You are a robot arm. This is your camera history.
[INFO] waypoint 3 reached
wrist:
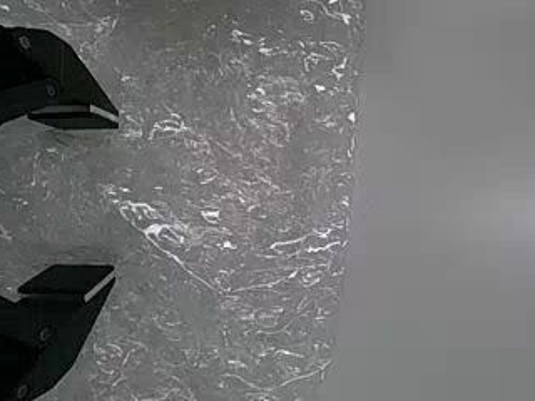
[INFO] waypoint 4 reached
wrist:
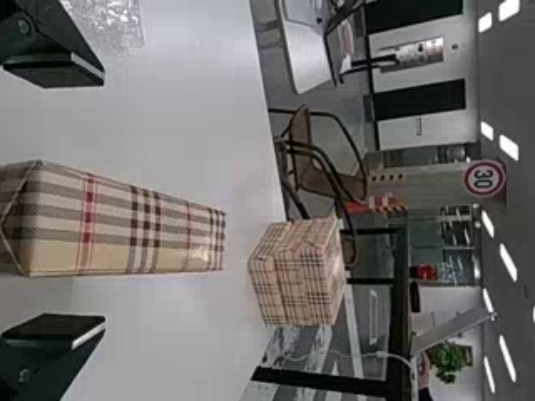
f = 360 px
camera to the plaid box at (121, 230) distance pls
11.7 centimeters.

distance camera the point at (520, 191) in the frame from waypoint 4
553.2 centimeters.

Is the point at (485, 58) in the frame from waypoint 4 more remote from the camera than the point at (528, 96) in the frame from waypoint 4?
Yes.

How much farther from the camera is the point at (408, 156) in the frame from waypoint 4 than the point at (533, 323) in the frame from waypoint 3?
738.0 centimeters.

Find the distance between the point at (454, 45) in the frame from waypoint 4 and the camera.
685.4 centimeters.

